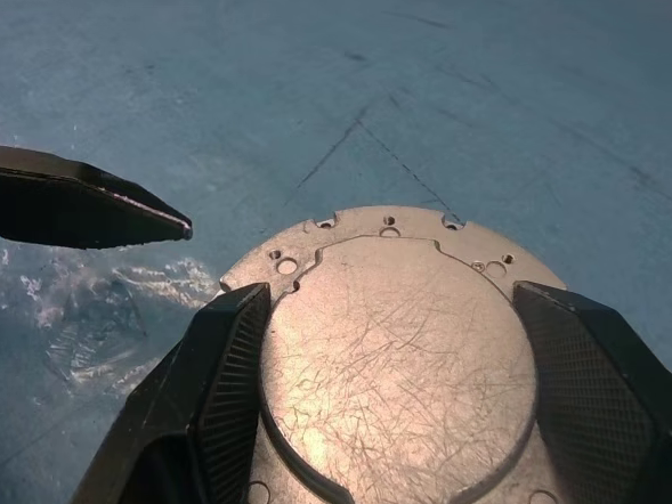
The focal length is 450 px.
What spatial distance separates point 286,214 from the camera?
0.570ft

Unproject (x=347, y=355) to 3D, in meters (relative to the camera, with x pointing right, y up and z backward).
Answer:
(0.002, -0.021, -0.089)

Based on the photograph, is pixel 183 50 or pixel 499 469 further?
pixel 183 50

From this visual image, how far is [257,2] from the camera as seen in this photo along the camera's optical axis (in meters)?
0.29

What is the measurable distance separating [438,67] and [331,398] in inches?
8.40

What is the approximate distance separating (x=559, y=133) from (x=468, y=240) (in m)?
0.13

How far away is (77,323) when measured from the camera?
0.14 metres

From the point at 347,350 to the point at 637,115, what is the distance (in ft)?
0.73

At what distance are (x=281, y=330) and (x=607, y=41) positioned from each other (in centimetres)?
29.1

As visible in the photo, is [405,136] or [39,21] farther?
[39,21]

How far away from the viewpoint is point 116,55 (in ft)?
0.80

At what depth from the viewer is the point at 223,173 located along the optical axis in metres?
0.19

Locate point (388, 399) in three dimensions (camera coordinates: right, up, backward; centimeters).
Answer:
(1.0, -2.7, -8.3)

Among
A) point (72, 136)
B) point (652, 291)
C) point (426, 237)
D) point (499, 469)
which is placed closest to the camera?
point (499, 469)

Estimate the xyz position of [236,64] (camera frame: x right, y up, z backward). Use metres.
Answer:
(-0.053, 0.101, -0.239)

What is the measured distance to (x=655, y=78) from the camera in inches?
9.72

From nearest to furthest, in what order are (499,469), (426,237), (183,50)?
(499,469) → (426,237) → (183,50)

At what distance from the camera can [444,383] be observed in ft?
0.28

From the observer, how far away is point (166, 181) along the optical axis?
0.597ft

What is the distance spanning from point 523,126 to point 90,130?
0.661 ft

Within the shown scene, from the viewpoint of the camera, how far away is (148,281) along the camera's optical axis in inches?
6.02

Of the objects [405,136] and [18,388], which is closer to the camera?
[18,388]

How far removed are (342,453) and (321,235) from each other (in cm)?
5.7
